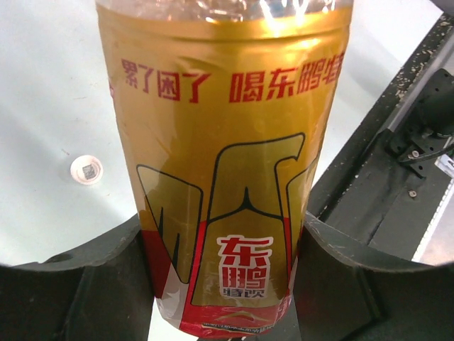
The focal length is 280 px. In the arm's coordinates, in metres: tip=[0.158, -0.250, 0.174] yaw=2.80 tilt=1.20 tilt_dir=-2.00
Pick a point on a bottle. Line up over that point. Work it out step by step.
Bottle: at (223, 84)
Spot straight below the gripper: (225, 205)
Error right in the image ≈ -0.019 m
Error up in the image ≈ 0.007 m
Image right, in the arm's axes = (cos(yaw), sin(yaw)) = (cos(2.80), sin(2.80)) = (-0.942, 0.335)
Image up, in the arm's axes = (-sin(yaw), cos(yaw)) = (-0.335, -0.942)
Move = error right × image right + error up × image up = -0.019 × (-0.942, 0.335) + 0.007 × (-0.335, -0.942) = (0.016, -0.013) m
Target = tip + move = (0.158, -0.250) + (0.016, -0.013) = (0.174, -0.263) m
Length of the move = √(0.016² + (-0.013)²) = 0.021 m
Already lined up (within 0.02 m)? 0.021 ≥ 0.02, so no
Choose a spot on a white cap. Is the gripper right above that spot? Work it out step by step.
White cap: at (87, 170)
Spot straight below the gripper: (225, 205)
Error right in the image ≈ -0.120 m
Error up in the image ≈ 0.067 m
Image right, in the arm's axes = (cos(yaw), sin(yaw)) = (cos(2.80), sin(2.80)) = (-0.942, 0.335)
Image up, in the arm's axes = (-sin(yaw), cos(yaw)) = (-0.335, -0.942)
Move = error right × image right + error up × image up = -0.120 × (-0.942, 0.335) + 0.067 × (-0.335, -0.942) = (0.091, -0.103) m
Target = tip + move = (0.158, -0.250) + (0.091, -0.103) = (0.249, -0.353) m
Length of the move = √(0.091² + (-0.103)²) = 0.137 m
Lined up (within 0.02 m)? 0.137 ≥ 0.02, so no
